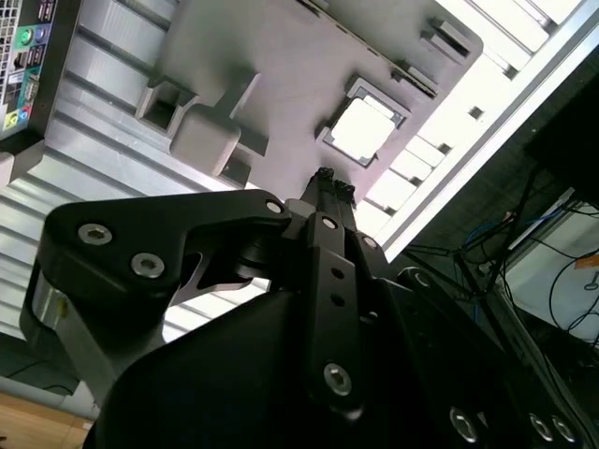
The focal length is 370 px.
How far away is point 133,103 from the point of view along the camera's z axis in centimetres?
32.6

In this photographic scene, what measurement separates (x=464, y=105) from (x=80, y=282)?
334mm

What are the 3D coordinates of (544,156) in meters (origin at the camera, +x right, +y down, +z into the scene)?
(0.789, -0.212, 1.176)

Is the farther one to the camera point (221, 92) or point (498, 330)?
point (498, 330)

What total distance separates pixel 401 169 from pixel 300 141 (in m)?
0.10

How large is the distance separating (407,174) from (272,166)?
0.427ft

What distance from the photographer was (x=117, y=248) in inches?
2.96

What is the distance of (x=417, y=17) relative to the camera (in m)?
0.28

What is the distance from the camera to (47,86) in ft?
0.99

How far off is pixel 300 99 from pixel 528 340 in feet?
3.73

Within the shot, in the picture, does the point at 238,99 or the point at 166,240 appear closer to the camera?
the point at 166,240

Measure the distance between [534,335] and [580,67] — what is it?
1083mm

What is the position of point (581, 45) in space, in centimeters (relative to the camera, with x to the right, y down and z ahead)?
(22.8, -14.3, 29.5)

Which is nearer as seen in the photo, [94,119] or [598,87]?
[94,119]

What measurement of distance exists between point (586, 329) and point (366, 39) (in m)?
1.70

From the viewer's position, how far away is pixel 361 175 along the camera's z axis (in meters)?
0.35

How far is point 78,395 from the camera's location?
869 millimetres

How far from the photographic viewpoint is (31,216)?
38.9 cm

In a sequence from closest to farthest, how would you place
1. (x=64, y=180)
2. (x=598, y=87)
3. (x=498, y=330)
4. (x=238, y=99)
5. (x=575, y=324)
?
(x=238, y=99), (x=64, y=180), (x=498, y=330), (x=598, y=87), (x=575, y=324)

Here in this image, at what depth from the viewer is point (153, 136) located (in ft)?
1.12

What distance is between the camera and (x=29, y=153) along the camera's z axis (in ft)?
1.03

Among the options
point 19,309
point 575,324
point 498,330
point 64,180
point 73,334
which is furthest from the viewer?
point 575,324

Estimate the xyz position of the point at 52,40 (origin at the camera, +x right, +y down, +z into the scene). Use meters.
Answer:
(-0.188, -0.140, 0.282)
